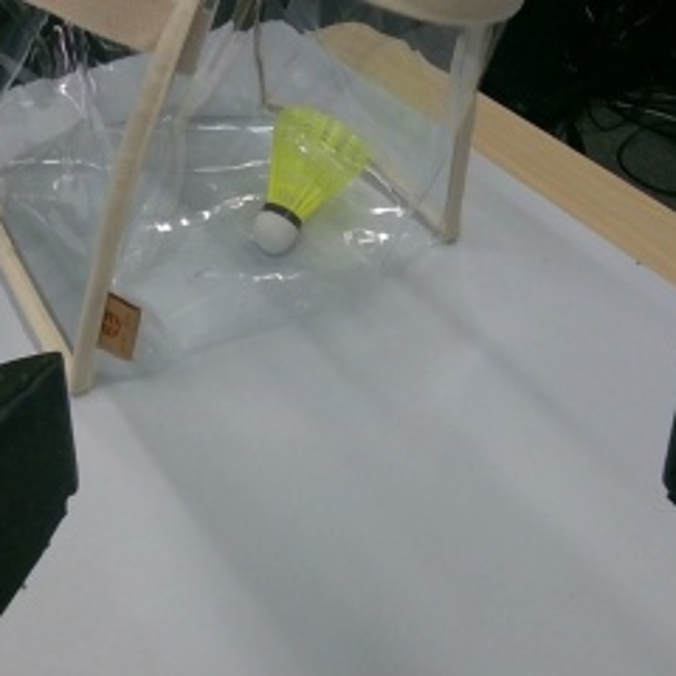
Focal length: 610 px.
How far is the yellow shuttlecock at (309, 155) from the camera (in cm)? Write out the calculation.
Actual size ≈ 7.2 cm
Edge pixels: (257, 213), (339, 123)
Size in the image = √((339 - 257)² + (213 - 123)²) = 122 px
Distance = focal length × actual size / size in the image = 610 × 7.2 / 122 = 36.0 cm
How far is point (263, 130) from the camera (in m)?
0.457
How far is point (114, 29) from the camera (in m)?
0.263
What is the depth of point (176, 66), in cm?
23.5
